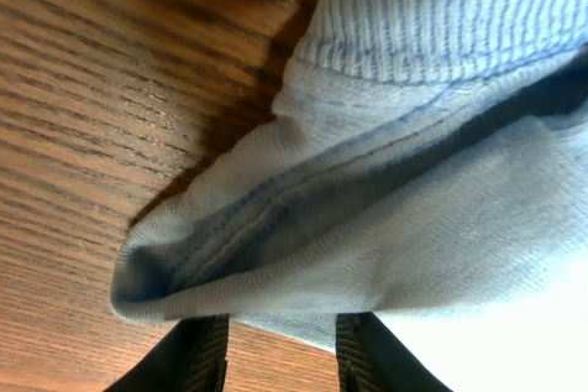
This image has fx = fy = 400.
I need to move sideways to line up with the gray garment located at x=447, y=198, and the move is 3 cm to the right.
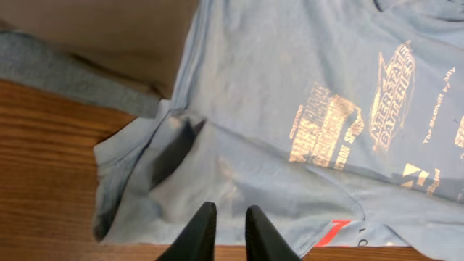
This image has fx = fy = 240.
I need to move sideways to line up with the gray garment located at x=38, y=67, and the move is 12 cm to the left.
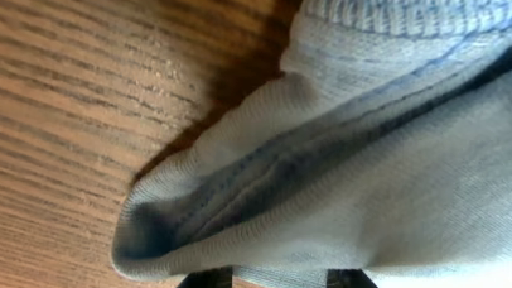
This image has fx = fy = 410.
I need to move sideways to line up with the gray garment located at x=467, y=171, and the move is 3 cm to the right.
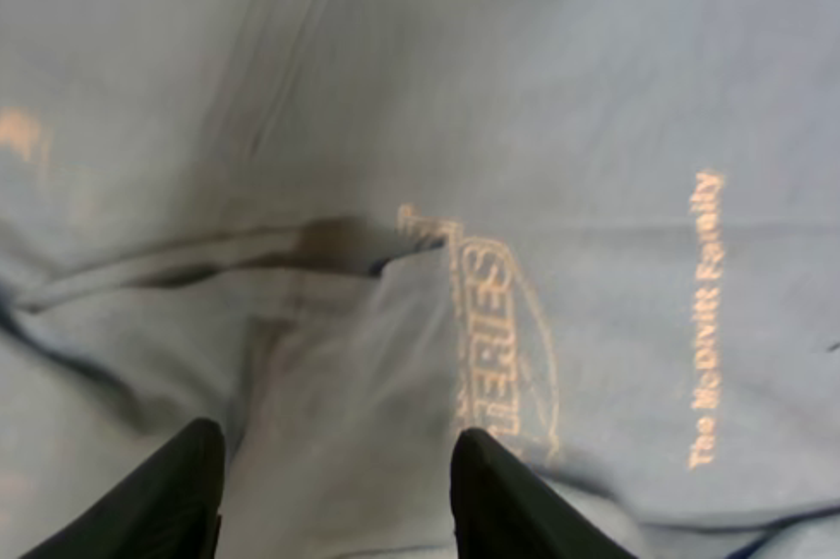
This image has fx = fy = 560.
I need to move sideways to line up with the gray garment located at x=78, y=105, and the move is 8 cm to the left.
